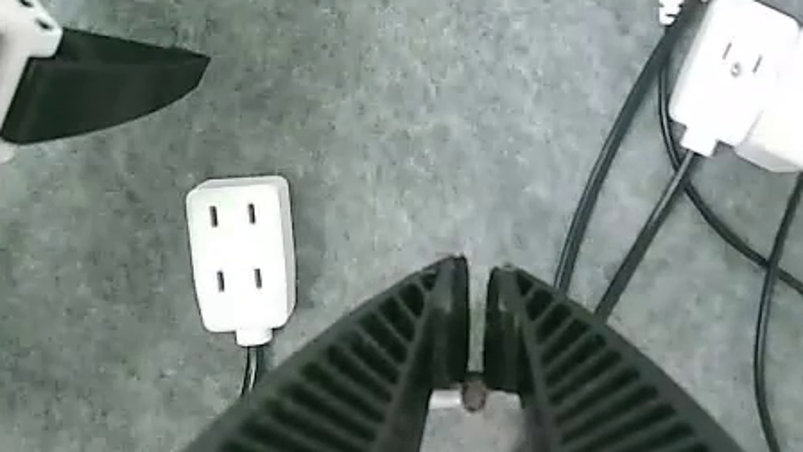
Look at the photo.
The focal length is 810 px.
the white outlet socket width estimate (metres): 0.033
the white outlet socket depth (from camera) (metres): 0.280
length (the white outlet socket) (metres): 0.060
